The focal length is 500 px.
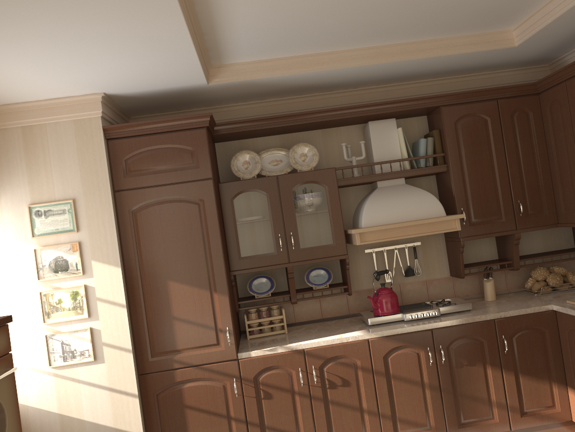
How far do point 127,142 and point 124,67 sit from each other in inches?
21.8

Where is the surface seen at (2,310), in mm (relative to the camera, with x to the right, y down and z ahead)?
(-1675, 553, 2927)

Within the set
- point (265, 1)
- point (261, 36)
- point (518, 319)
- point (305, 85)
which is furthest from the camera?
point (305, 85)

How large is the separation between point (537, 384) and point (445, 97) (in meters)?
1.96

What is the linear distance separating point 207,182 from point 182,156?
222mm

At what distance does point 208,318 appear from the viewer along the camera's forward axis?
303 cm

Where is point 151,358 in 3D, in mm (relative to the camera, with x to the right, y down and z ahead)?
(-819, 859, 3006)

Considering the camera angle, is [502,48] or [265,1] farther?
[502,48]

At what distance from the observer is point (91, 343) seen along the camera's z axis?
2.94m

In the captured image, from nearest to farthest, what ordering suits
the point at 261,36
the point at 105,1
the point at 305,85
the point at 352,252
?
the point at 105,1
the point at 261,36
the point at 305,85
the point at 352,252

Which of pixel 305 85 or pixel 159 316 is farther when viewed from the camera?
pixel 305 85

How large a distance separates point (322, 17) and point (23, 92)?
1686mm

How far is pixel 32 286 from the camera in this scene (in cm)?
294

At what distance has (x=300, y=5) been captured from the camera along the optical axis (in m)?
2.39

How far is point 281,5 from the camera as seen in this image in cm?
236

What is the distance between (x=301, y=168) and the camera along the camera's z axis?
11.4 feet

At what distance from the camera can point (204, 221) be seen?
305 centimetres

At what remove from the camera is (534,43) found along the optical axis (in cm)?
320

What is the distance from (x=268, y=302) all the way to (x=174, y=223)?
1.01 meters

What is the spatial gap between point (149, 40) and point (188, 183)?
97 centimetres

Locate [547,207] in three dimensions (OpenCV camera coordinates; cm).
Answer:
(181, -6, 348)

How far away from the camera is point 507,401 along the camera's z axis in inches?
123

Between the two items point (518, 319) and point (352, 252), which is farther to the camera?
point (352, 252)
